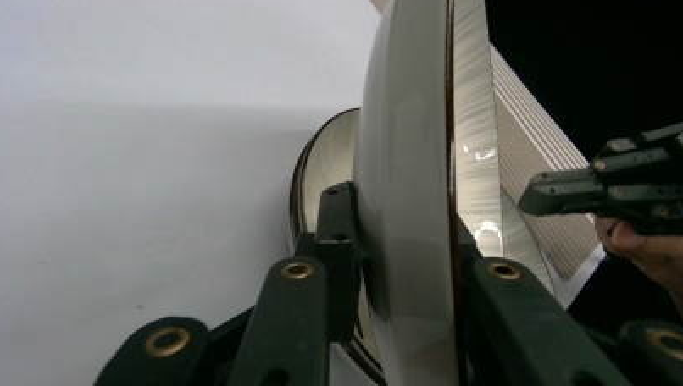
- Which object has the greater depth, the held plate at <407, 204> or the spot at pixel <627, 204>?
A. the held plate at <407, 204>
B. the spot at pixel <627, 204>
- B. the spot at pixel <627, 204>
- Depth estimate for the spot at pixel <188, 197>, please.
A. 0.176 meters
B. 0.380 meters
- A. 0.176 meters
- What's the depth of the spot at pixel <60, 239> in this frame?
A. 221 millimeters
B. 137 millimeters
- B. 137 millimeters
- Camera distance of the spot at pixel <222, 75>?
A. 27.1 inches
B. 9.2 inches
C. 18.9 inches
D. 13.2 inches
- B. 9.2 inches
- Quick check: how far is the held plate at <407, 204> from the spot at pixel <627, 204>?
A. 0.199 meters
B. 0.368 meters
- A. 0.199 meters
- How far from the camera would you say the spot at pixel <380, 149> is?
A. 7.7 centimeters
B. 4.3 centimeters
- A. 7.7 centimeters
